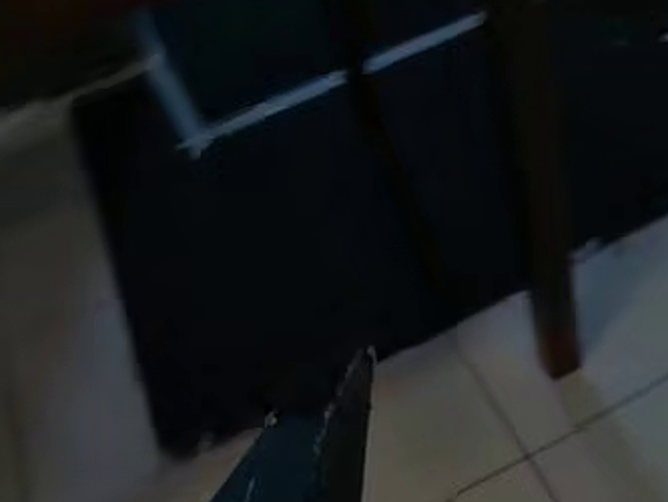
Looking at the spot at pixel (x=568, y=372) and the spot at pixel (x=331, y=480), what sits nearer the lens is the spot at pixel (x=331, y=480).
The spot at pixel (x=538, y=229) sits 76.6 centimeters from the camera.
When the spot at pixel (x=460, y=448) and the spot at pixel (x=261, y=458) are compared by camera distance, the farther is the spot at pixel (x=460, y=448).
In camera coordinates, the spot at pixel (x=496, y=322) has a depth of 99.7 centimeters.
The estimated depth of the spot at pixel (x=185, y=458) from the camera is 98.7 centimeters.
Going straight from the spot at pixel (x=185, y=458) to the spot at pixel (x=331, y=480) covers 94.6 centimeters.
